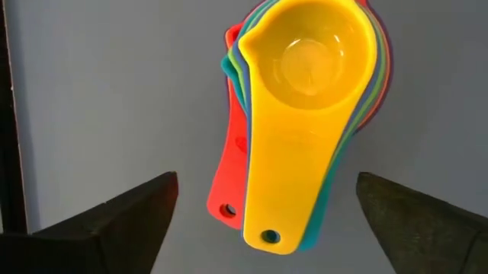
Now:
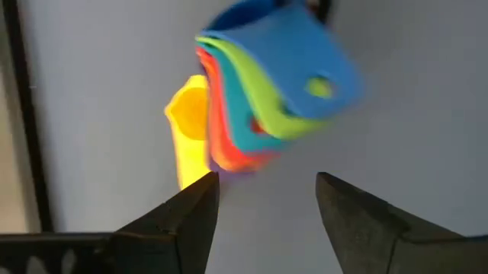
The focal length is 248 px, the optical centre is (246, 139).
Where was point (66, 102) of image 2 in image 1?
[50, 109]
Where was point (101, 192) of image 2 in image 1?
hidden
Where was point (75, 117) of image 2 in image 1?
[61, 129]
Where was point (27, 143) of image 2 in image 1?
out of view
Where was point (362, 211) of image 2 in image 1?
on the gripper
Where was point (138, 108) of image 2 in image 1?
[146, 123]
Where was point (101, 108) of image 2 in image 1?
[97, 120]
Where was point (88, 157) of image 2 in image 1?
[74, 179]
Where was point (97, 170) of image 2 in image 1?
[86, 197]
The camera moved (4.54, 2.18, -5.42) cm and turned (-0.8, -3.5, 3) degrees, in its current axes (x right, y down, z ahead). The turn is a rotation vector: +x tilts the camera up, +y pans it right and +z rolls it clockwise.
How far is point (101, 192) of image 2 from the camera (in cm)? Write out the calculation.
In image 1: hidden, so can't triangulate
Depth ≈ 30.8 cm
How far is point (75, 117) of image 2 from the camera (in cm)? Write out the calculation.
In image 1: (61, 129)
Lens distortion: small
Without the rotation = (61, 129) rotated by (0.8, 3.5, -3) degrees = (83, 135)
Parallax in y = 135 − 117 = 18 px
Pixels from centre = 135 − 139 = -4 px
Depth = (focal length × move down − pixels from centre × move ahead) ÷ parallax = (248 × 2.18 − (-4) × (-5.42)) ÷ 18 = (540.64 − 21.68) ÷ 18 = 518.96 ÷ 18 = 28.8 cm
